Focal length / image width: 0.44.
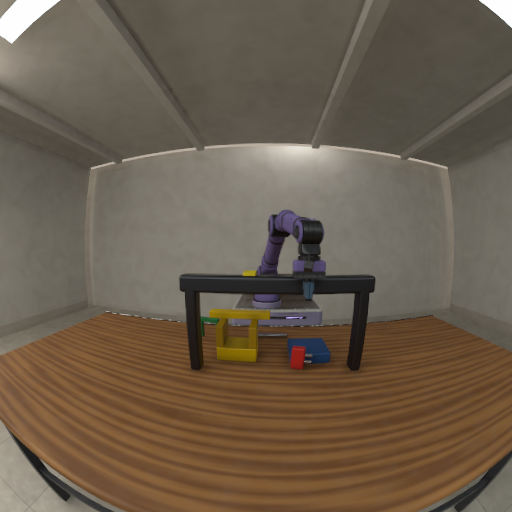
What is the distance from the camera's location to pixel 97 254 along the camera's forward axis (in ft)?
13.593

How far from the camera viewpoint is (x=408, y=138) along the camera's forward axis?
272.5cm

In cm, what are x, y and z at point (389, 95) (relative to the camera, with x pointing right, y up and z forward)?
(159.3, 191.5, 183.2)

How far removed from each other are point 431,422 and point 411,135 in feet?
12.705

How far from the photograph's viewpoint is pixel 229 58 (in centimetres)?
154.9

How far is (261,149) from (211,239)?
192.7 cm

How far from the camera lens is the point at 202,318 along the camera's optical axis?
104.9cm

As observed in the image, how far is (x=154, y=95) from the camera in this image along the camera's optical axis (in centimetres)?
200.1

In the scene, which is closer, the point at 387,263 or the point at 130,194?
the point at 387,263

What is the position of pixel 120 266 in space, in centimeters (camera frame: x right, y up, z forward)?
(-286.3, -22.2, 411.2)

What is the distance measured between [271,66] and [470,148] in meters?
3.740

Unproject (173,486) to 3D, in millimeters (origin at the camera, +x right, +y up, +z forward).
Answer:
(-158, -442, 240)

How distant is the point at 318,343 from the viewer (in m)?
0.867

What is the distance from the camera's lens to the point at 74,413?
0.358 m

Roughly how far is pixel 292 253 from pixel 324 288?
323.9 cm

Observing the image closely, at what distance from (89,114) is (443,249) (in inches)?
269.93

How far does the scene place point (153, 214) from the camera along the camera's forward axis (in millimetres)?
4021

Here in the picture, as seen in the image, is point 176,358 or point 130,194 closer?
point 176,358

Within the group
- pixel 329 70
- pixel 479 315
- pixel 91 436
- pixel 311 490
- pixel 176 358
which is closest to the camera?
pixel 311 490

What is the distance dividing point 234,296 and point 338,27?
4.081 m

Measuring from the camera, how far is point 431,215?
3677 millimetres

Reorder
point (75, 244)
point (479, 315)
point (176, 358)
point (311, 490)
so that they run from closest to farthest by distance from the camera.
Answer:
point (311, 490)
point (176, 358)
point (479, 315)
point (75, 244)

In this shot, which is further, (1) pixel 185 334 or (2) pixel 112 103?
(2) pixel 112 103
